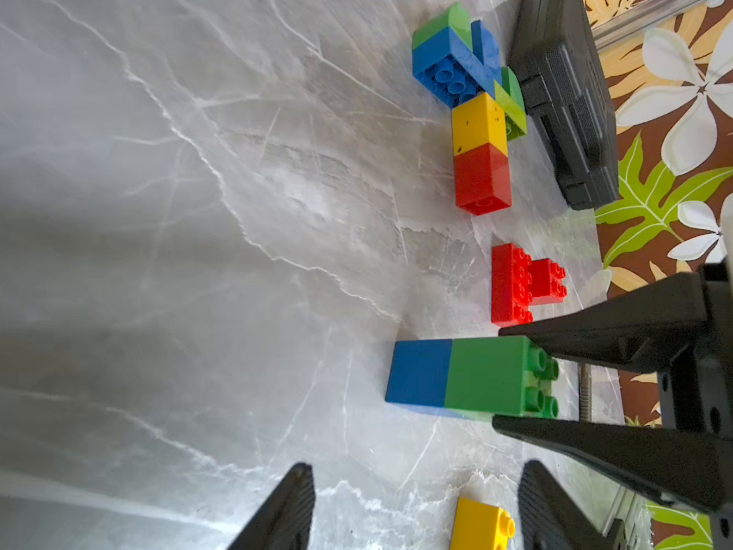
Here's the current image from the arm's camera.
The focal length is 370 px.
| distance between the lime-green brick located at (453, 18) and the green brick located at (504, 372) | 22.4cm |
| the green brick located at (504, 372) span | 5.0cm |
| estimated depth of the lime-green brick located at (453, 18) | 25.0cm |
